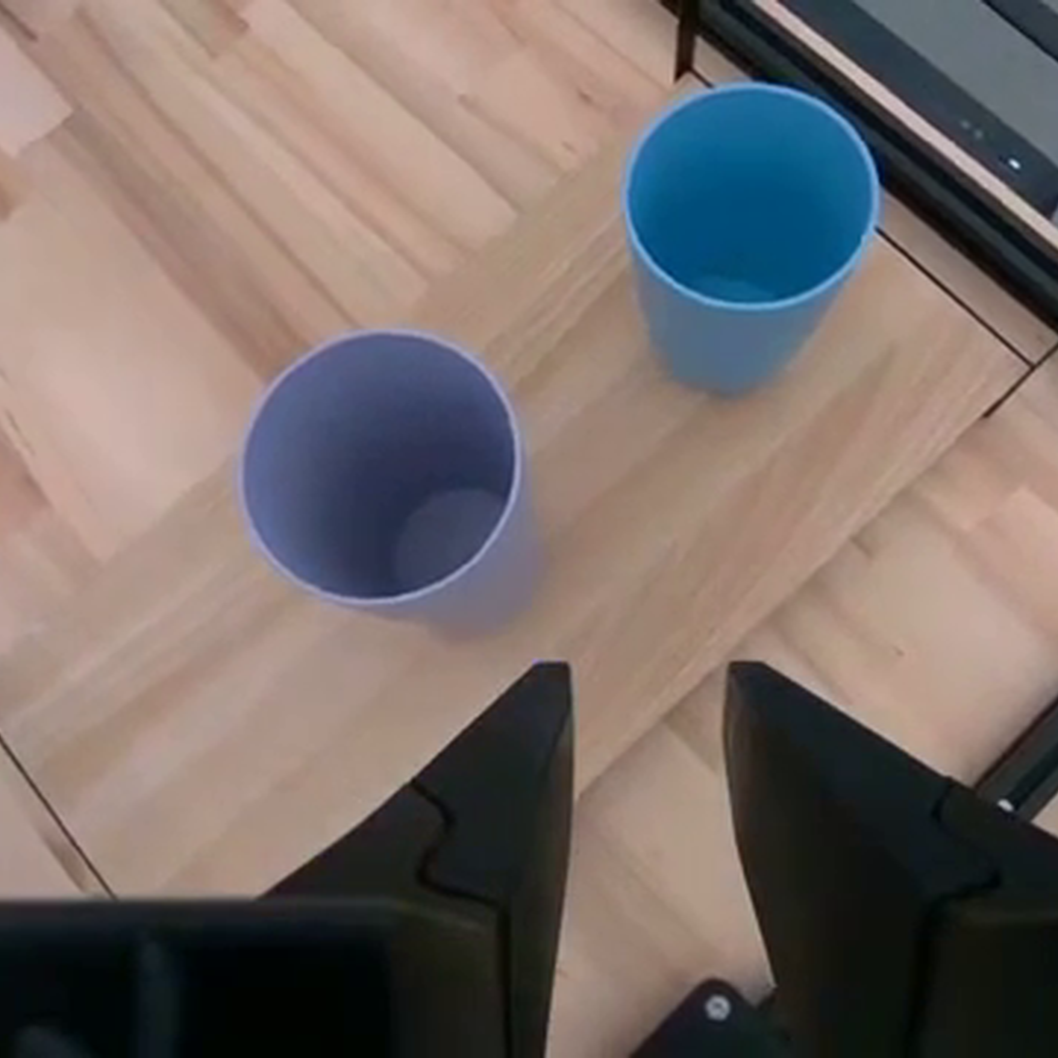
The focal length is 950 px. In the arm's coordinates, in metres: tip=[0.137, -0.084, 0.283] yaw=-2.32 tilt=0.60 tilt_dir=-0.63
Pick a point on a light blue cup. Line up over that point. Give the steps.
Light blue cup: pixel (750, 180)
Where the gripper would land: (659, 751)
Gap right in the image ~ 0.037 m
Gap up in the image ~ 0.195 m
Image right, in the arm's axes = (cos(yaw), sin(yaw)) = (cos(-2.32), sin(-2.32)) = (-0.681, -0.732)
Image up, in the arm's axes = (-sin(yaw), cos(yaw)) = (0.732, -0.681)
Move = gap right * image right + gap up * image up = 0.037 * (-0.681, -0.732) + 0.195 * (0.732, -0.681) = (0.118, -0.160) m
Goal = tip + move = (0.137, -0.084) + (0.118, -0.160) = (0.255, -0.244) m
Length of the move = sqrt(0.118**2 + (-0.160)**2) = 0.199 m
Lined up before moving (within 0.02 m)? 0.199 >= 0.02, so no
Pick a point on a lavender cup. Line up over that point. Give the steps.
Lavender cup: pixel (386, 504)
Where the gripper would land: (659, 751)
Gap right in the image ~ -0.100 m
Gap up in the image ~ 0.090 m
Image right, in the arm's axes = (cos(yaw), sin(yaw)) = (cos(-2.32), sin(-2.32)) = (-0.681, -0.732)
Image up, in the arm's axes = (-sin(yaw), cos(yaw)) = (0.732, -0.681)
Move = gap right * image right + gap up * image up = -0.100 * (-0.681, -0.732) + 0.090 * (0.732, -0.681) = (0.134, 0.012) m
Goal = tip + move = (0.137, -0.084) + (0.134, 0.012) = (0.271, -0.072) m
Length of the move = sqrt(0.134**2 + 0.012**2) = 0.135 m
Lined up before moving (within 0.02 m)? 0.135 >= 0.02, so no
